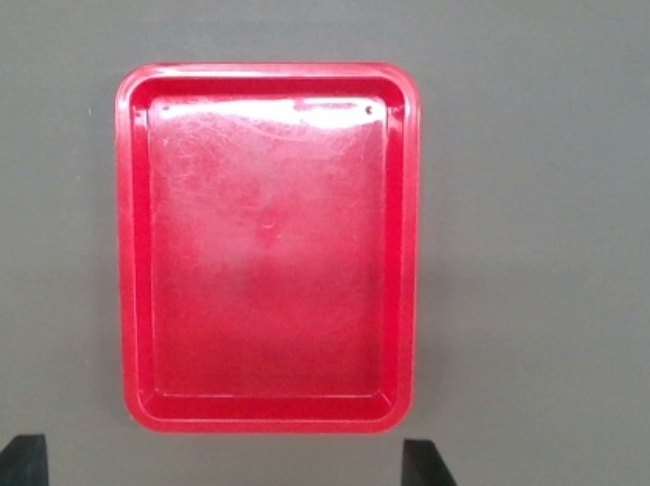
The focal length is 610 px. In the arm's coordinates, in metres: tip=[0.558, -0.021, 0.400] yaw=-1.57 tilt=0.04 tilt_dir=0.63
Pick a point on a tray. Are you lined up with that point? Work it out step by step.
Tray: at (268, 246)
Spot straight below the gripper: (265, 261)
Offset right in the image ≈ 0.003 m
Offset up in the image ≈ 0.013 m
Image right, in the arm's axes = (cos(yaw), sin(yaw)) = (cos(-1.57), sin(-1.57)) = (0.001, -1.000)
Image up, in the arm's axes = (-sin(yaw), cos(yaw)) = (1.000, 0.001)
Move = offset right × image right + offset up × image up = 0.003 × (0.001, -1.000) + 0.013 × (1.000, 0.001) = (0.013, -0.003) m
New position = tip + move = (0.558, -0.021) + (0.013, -0.003) = (0.571, -0.024) m
Length of the move = √(0.013² + (-0.003)²) = 0.013 m
Lined up (within 0.02 m)? 0.013 < 0.02, so yes
